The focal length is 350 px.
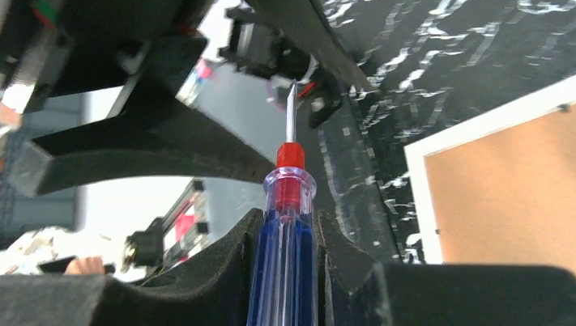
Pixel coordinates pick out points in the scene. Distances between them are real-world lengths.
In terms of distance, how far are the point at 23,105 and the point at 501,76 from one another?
332 millimetres

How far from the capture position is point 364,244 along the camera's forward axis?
0.413m

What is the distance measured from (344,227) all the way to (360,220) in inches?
1.18

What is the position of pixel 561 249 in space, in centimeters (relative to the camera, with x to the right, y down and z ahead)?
(19.7, 6.2, 23.9)

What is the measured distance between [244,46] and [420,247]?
30.7 centimetres

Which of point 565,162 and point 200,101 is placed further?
point 200,101

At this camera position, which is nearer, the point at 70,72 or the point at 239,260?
the point at 239,260

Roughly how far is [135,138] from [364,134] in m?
0.325

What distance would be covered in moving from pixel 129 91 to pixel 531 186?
0.282 m

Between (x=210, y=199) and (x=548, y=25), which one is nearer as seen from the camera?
(x=548, y=25)

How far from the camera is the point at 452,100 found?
1.099 feet

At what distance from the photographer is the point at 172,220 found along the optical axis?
987mm

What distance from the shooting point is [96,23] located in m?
0.114

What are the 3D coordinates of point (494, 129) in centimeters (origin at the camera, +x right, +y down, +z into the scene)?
(17.4, -2.8, 28.7)

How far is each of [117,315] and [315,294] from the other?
0.079 meters

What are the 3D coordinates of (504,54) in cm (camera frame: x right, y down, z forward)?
(18.9, -9.5, 29.9)

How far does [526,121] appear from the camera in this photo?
0.269 m

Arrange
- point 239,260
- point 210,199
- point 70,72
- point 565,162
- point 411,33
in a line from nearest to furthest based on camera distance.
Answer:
point 239,260, point 70,72, point 565,162, point 411,33, point 210,199

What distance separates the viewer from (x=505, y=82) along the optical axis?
29.4cm

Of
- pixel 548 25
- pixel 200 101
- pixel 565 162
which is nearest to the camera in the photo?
pixel 565 162

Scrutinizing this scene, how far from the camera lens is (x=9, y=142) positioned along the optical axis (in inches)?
82.58

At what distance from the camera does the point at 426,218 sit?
33.5 centimetres

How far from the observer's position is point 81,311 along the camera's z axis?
3.3cm
